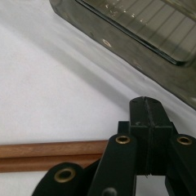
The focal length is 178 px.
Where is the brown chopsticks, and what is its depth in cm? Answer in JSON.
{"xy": [26, 157], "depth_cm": 10.3}
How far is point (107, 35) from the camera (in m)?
0.116
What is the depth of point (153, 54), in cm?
9.8
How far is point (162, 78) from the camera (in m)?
0.112
